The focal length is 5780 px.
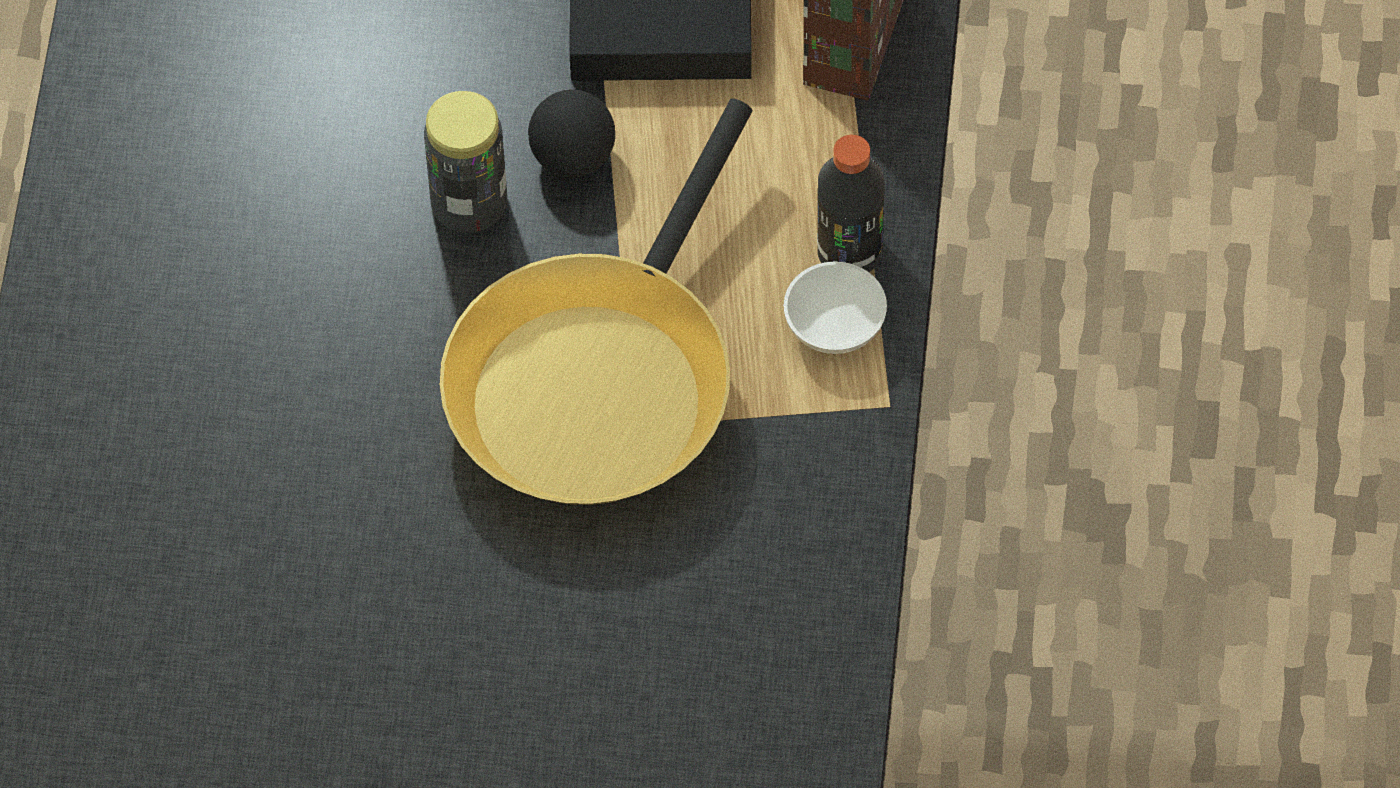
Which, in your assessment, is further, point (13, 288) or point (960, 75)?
point (960, 75)

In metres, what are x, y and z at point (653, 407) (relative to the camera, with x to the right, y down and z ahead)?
(-0.039, 0.011, 4.800)

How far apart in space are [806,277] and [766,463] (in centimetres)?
17.1

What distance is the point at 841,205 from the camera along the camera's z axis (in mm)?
4773

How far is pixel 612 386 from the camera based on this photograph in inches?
189.40

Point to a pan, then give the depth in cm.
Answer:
[593,363], 482.2 cm

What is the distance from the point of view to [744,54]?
4.935 metres

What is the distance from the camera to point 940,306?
5.836 metres

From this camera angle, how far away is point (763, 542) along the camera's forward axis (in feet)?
15.547

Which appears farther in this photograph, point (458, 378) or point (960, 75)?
point (960, 75)

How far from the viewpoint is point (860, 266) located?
4853mm

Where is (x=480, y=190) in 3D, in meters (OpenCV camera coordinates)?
(-0.184, -0.170, 4.835)

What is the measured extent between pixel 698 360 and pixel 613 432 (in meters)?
0.095

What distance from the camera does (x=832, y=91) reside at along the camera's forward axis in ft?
16.272

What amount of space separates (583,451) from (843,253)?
278 mm

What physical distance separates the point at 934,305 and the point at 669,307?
3.431 ft

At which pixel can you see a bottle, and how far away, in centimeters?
(850, 206), 477.2 centimeters

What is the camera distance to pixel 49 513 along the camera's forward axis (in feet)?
15.621

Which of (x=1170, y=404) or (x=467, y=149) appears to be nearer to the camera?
(x=467, y=149)
